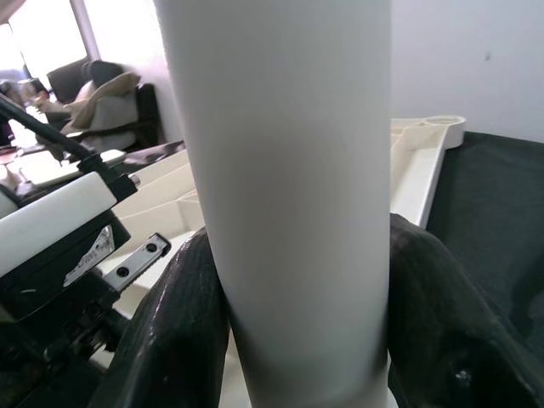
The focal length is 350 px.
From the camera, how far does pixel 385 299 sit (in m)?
0.067

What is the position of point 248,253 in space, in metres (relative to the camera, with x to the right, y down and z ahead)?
(-0.004, 0.009, 0.060)

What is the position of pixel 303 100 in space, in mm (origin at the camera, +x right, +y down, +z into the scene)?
(5, -16, 54)

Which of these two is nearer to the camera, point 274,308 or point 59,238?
point 274,308

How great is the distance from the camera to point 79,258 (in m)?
0.119

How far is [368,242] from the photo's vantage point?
60 millimetres

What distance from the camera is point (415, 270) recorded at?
0.210 feet

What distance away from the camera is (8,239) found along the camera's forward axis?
10.2 cm

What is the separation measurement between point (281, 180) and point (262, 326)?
29mm

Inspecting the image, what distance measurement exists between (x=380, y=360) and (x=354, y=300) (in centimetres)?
1.7

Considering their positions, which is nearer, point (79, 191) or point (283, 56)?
point (283, 56)

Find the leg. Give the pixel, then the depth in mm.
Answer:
(285, 195), 56 mm

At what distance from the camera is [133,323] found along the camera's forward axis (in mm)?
59

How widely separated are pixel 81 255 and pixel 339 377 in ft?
0.321

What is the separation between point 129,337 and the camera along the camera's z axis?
0.187 feet

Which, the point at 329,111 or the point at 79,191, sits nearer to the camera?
the point at 329,111

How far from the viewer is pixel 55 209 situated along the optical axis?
0.112m
